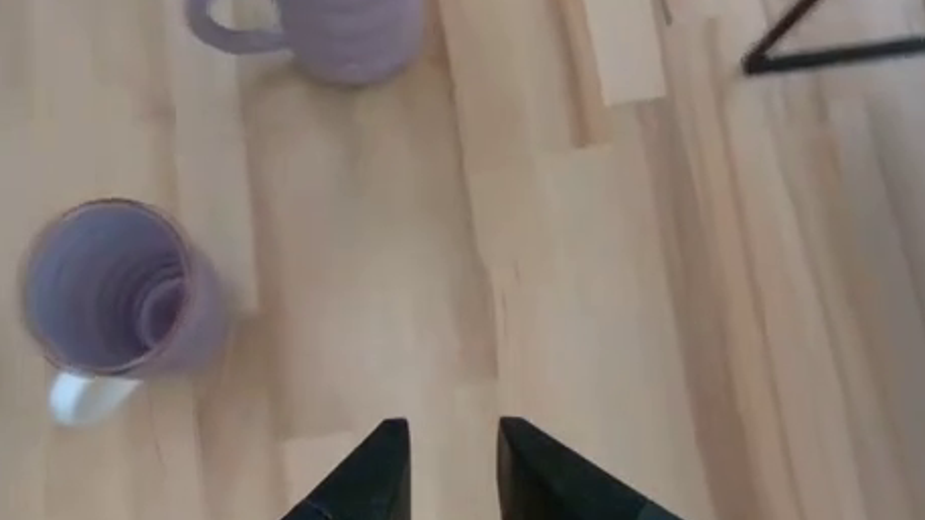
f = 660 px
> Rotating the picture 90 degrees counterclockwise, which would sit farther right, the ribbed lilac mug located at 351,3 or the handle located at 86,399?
the handle
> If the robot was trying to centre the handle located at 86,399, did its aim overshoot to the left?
no
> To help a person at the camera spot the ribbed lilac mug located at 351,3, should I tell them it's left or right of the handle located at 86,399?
right
